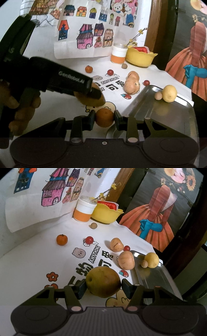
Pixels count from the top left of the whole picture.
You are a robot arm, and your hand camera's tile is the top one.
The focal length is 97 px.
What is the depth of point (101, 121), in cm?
11.7
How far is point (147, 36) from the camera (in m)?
0.571
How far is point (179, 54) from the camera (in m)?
0.602
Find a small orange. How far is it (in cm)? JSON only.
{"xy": [104, 117], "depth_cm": 11.7}
